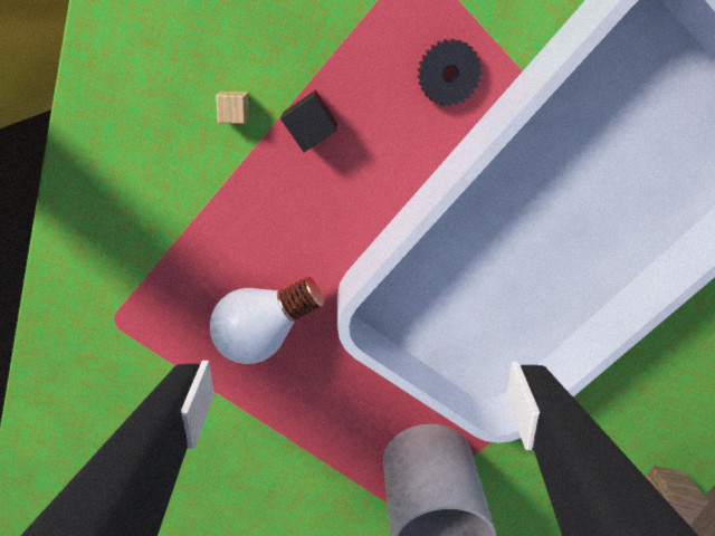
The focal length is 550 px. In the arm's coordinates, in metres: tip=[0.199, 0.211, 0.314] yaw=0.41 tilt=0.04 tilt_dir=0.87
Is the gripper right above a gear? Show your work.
Gear: pixel (463, 77)
Where the gripper would land: (344, 119)
Offset right in the image ~ 0.079 m
Offset up in the image ~ 0.028 m
Image right, in the arm's axes = (cos(yaw), sin(yaw)) = (cos(0.41), sin(0.41)) = (0.917, 0.399)
Image up, in the arm's axes = (-sin(yaw), cos(yaw)) = (-0.399, 0.917)
Move = offset right * image right + offset up * image up = 0.079 * (0.917, 0.399) + 0.028 * (-0.399, 0.917) = (0.061, 0.057) m
Target = tip + move = (0.199, 0.211) + (0.061, 0.057) = (0.260, 0.268) m
Length of the move = sqrt(0.061**2 + 0.057**2) = 0.083 m
Lined up (within 0.02 m)? 0.083 >= 0.02, so no
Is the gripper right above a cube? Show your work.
Cube: pixel (232, 107)
Where the gripper would land: (344, 119)
Offset right in the image ~ -0.074 m
Offset up in the image ~ 0.011 m
Image right, in the arm's axes = (cos(yaw), sin(yaw)) = (cos(0.41), sin(0.41)) = (0.917, 0.399)
Image up, in the arm's axes = (-sin(yaw), cos(yaw)) = (-0.399, 0.917)
Move = offset right * image right + offset up * image up = -0.074 * (0.917, 0.399) + 0.011 * (-0.399, 0.917) = (-0.072, -0.019) m
Target = tip + move = (0.199, 0.211) + (-0.072, -0.019) = (0.127, 0.192) m
Length of the move = sqrt((-0.072)**2 + (-0.019)**2) = 0.074 m
Lined up (within 0.02 m)? 0.074 >= 0.02, so no
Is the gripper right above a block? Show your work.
Block: pixel (310, 121)
Where the gripper would land: (344, 119)
Offset right in the image ~ -0.023 m
Offset up in the image ~ 0.005 m
Image right, in the arm's axes = (cos(yaw), sin(yaw)) = (cos(0.41), sin(0.41)) = (0.917, 0.399)
Image up, in the arm's axes = (-sin(yaw), cos(yaw)) = (-0.399, 0.917)
Move = offset right * image right + offset up * image up = -0.023 * (0.917, 0.399) + 0.005 * (-0.399, 0.917) = (-0.023, -0.005) m
Target = tip + move = (0.199, 0.211) + (-0.023, -0.005) = (0.176, 0.206) m
Length of the move = sqrt((-0.023)**2 + (-0.005)**2) = 0.024 m
Lined up (within 0.02 m)? 0.024 >= 0.02, so no
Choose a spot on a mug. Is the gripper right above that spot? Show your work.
Mug: pixel (434, 482)
Where the gripper would land: (344, 119)
Offset right in the image ~ 0.067 m
Offset up in the image ~ -0.275 m
Image right, in the arm's axes = (cos(yaw), sin(yaw)) = (cos(0.41), sin(0.41)) = (0.917, 0.399)
Image up, in the arm's axes = (-sin(yaw), cos(yaw)) = (-0.399, 0.917)
Move = offset right * image right + offset up * image up = 0.067 * (0.917, 0.399) + (-0.275) * (-0.399, 0.917) = (0.171, -0.225) m
Target = tip + move = (0.199, 0.211) + (0.171, -0.225) = (0.370, -0.014) m
Length of the move = sqrt(0.171**2 + (-0.225)**2) = 0.283 m
Lined up (within 0.02 m)? 0.283 >= 0.02, so no
